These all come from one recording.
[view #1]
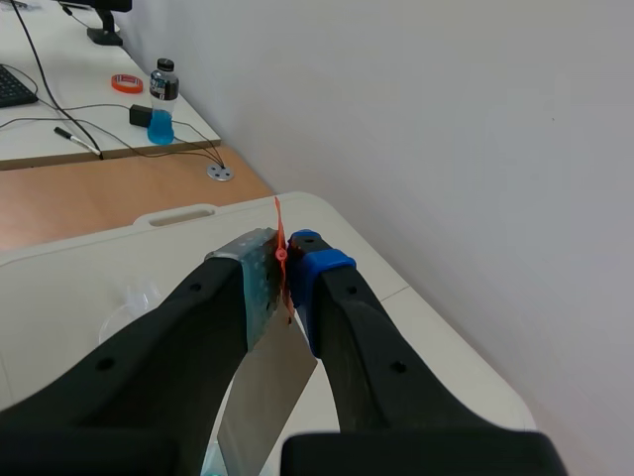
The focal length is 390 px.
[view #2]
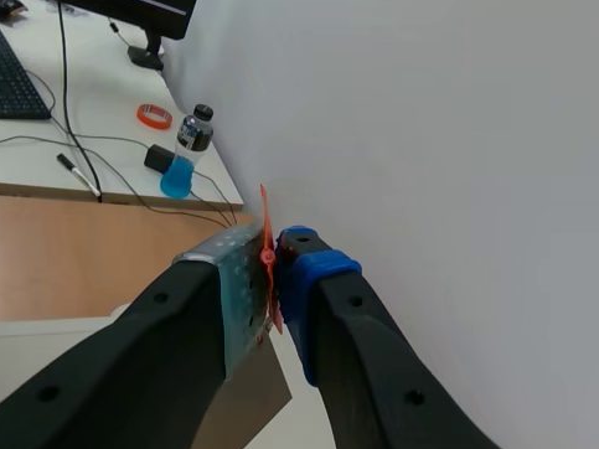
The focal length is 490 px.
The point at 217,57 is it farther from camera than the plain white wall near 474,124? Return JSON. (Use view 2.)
{"result": true}
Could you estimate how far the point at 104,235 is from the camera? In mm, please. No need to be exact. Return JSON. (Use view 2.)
{"result_mm": 952}
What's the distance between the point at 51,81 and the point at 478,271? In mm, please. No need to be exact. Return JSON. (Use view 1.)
{"result_mm": 1257}
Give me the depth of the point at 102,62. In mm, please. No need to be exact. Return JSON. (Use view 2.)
{"result_mm": 1453}
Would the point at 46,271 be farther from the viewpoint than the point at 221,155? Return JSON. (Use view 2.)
{"result": false}
